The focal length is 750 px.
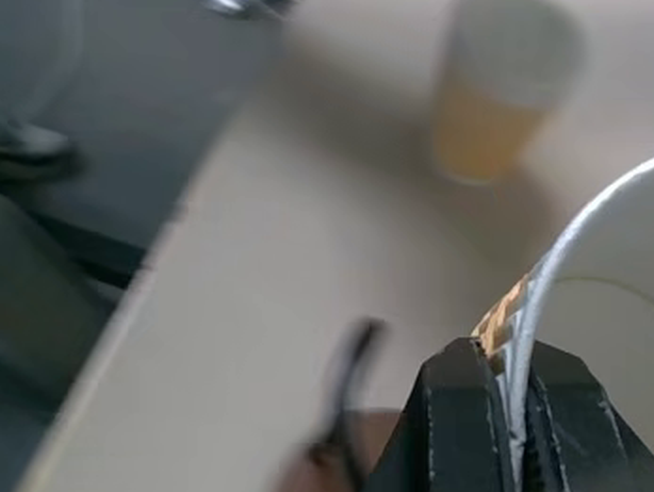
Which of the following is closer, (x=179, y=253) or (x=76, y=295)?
(x=179, y=253)

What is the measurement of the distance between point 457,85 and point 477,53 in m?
0.020

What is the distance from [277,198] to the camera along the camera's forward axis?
0.369m

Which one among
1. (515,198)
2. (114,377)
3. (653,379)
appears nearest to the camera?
(653,379)

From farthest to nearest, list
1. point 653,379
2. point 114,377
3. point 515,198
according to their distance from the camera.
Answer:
point 515,198, point 114,377, point 653,379

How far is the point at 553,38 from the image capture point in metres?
0.367

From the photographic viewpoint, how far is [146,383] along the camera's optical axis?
30.3cm

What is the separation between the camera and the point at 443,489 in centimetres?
6.1

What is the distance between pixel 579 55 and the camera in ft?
1.165

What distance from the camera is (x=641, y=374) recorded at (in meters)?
0.139

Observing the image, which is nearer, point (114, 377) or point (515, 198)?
point (114, 377)

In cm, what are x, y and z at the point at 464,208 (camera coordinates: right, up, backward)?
(7.3, 2.0, -38.7)

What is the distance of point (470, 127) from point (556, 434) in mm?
311

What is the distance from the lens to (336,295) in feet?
1.125

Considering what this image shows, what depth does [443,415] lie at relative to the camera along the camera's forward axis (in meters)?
0.069

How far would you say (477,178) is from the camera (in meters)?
0.398

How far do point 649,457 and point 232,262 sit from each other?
28.9 centimetres

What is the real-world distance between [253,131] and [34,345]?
0.166 meters

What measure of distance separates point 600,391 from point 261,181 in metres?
0.311

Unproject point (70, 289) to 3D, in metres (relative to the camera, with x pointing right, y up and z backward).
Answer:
(-0.144, -0.025, -0.441)

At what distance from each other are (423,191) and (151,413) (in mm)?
176

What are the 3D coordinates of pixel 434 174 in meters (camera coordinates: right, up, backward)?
(0.058, 0.038, -0.396)
